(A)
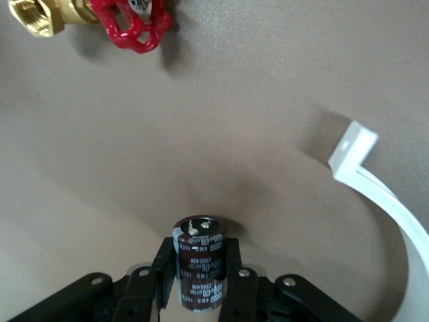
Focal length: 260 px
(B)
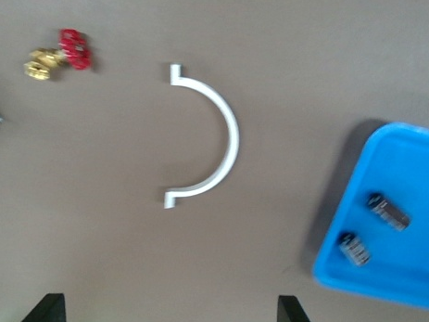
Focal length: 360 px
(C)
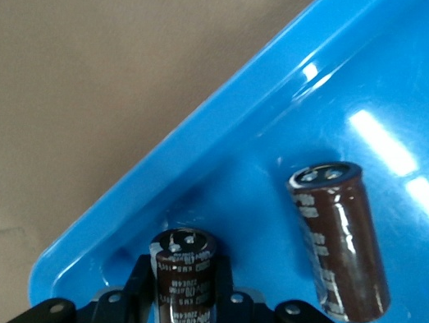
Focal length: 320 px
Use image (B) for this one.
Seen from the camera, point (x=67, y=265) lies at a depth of 56.0 cm.
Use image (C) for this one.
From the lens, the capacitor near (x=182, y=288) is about 13.4 cm away.
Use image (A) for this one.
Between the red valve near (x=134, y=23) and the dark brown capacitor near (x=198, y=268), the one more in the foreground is the red valve.
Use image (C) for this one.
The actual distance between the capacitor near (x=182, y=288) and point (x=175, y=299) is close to 0.6 cm.
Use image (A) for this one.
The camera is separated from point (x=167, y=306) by 19.6 cm.
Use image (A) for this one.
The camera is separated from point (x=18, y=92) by 18.2 cm.
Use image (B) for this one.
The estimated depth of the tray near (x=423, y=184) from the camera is 54.2 cm.
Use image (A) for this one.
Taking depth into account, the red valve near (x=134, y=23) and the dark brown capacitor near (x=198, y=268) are 12.2 cm apart.
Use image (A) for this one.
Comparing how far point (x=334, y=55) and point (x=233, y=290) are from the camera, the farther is point (x=334, y=55).
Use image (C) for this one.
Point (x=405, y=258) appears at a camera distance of 14.7 cm.
